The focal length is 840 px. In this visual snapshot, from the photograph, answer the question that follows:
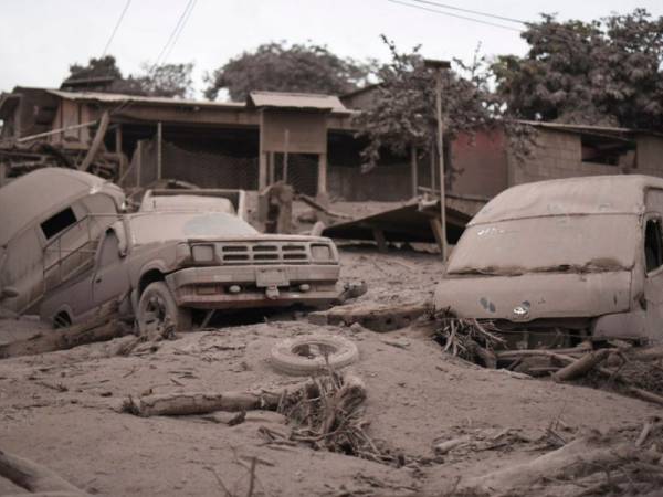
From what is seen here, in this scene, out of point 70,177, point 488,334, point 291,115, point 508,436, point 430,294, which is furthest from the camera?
point 291,115

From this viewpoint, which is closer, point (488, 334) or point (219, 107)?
point (488, 334)

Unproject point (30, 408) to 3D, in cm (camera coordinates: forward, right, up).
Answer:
(569, -204, -108)

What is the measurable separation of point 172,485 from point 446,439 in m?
2.08

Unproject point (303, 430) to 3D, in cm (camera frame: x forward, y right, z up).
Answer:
(564, -19, -122)

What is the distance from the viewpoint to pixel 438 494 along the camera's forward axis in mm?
4360

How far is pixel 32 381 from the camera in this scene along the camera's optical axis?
6712 millimetres

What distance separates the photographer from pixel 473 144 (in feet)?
89.5

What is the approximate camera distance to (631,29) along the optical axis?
3184cm

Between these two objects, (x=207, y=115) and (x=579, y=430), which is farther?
(x=207, y=115)

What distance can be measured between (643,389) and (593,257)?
4.61 ft

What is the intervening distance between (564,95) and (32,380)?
88.6 ft

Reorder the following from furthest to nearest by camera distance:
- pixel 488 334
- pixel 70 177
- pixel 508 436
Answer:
1. pixel 70 177
2. pixel 488 334
3. pixel 508 436

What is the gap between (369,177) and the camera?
1079 inches

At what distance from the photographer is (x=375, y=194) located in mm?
27246

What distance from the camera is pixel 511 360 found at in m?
7.63

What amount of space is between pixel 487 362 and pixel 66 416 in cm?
384

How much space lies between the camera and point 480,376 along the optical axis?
7076 millimetres

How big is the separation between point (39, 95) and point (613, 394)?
29.3 metres

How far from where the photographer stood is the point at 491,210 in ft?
30.2

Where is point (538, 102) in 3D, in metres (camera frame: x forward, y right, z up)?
(31.39, 7.71, 5.45)

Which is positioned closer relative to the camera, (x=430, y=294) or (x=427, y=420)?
(x=427, y=420)

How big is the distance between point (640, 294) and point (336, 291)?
3.50 meters
